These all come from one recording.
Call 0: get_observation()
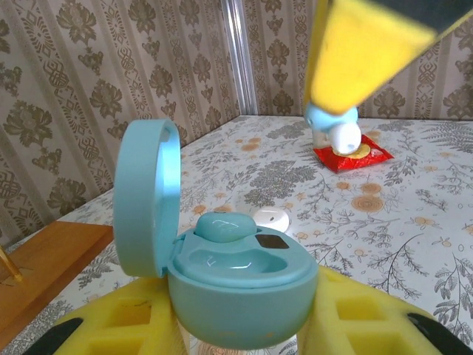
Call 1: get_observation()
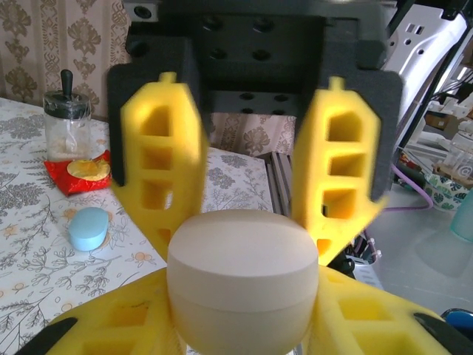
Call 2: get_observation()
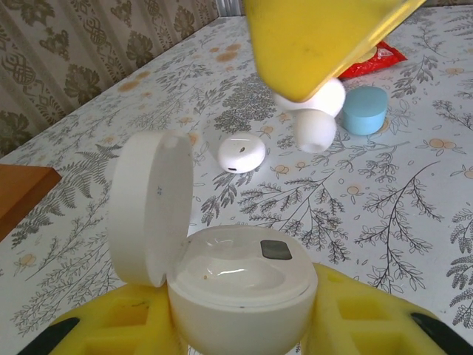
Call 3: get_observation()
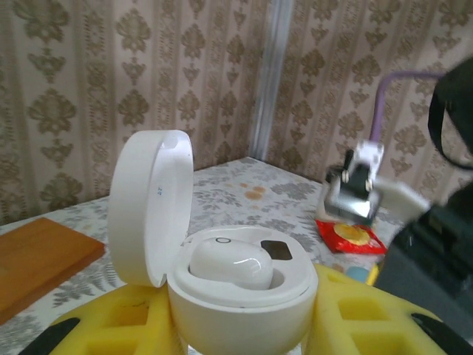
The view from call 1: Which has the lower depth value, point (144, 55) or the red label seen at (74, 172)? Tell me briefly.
Point (144, 55), by the look of it.

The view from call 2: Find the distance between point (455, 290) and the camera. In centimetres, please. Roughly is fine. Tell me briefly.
Around 17 centimeters.

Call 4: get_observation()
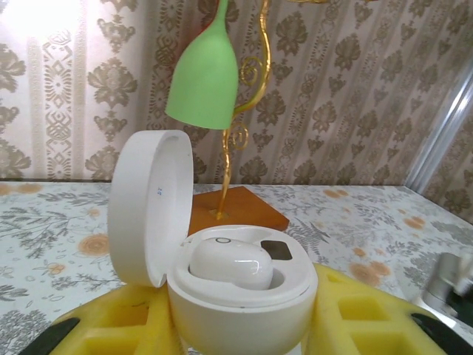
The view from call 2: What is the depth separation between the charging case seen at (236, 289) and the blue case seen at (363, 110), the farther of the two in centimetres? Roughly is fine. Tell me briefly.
It's 21 centimeters farther away.

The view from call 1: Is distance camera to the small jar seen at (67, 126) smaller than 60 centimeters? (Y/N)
Y.

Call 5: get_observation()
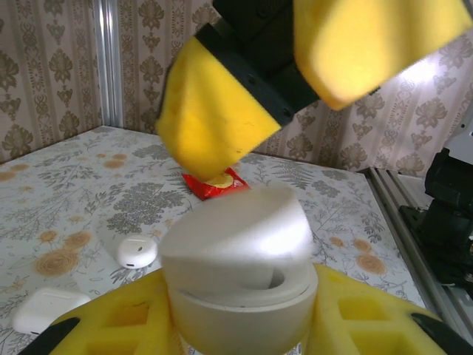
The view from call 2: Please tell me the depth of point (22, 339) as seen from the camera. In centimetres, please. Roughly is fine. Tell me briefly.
It's 21 centimeters away.

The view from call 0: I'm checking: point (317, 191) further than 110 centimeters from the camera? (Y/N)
N.

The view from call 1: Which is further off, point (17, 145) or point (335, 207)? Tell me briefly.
Point (17, 145) is further away.

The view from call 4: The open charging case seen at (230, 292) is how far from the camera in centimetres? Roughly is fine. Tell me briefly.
The open charging case seen at (230, 292) sits about 6 centimeters away.

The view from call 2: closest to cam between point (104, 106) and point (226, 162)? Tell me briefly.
Point (226, 162), by the look of it.

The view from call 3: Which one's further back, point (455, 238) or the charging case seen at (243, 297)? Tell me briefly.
That's point (455, 238).

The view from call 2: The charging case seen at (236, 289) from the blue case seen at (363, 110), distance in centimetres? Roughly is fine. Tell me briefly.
Roughly 26 centimeters.

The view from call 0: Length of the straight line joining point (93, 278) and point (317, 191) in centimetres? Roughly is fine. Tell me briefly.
About 32 centimeters apart.

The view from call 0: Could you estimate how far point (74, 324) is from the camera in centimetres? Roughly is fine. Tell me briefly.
Looks like 6 centimeters.

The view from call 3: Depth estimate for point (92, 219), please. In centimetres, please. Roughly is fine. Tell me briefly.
Maybe 47 centimeters.

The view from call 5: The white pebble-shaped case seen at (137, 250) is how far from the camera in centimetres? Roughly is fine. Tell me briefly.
About 34 centimeters from the camera.

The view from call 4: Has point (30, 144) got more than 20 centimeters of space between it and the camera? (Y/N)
Y.

